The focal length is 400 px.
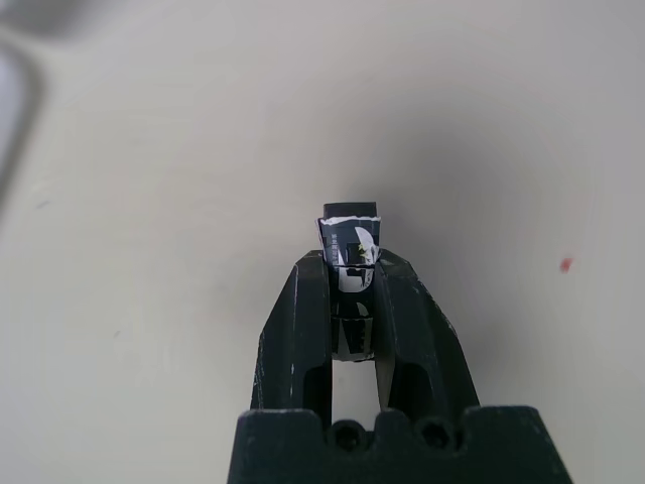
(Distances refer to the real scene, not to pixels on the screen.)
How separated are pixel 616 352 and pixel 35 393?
23.7 centimetres

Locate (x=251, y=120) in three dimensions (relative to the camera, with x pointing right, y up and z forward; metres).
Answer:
(-0.025, 0.047, 0.153)

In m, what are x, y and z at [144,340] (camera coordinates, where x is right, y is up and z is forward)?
(-0.066, -0.038, 0.152)

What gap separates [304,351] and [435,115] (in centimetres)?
11.8

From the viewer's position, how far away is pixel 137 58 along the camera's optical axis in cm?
14.9

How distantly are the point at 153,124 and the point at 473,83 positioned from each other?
12.8 centimetres

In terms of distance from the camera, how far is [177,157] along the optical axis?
0.151 meters

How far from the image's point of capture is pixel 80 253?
14.9 centimetres

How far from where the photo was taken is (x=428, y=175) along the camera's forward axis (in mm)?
160

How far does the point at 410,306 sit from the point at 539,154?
4.46 inches

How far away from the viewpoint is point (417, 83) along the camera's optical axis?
15.9cm

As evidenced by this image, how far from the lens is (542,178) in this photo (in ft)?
0.541

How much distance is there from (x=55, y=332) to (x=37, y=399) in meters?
0.026

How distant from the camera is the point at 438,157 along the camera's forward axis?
0.160m

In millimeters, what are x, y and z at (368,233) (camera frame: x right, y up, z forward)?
(15, 3, 113)

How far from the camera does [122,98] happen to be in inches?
5.85

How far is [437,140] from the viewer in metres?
0.160

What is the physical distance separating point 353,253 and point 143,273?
86mm
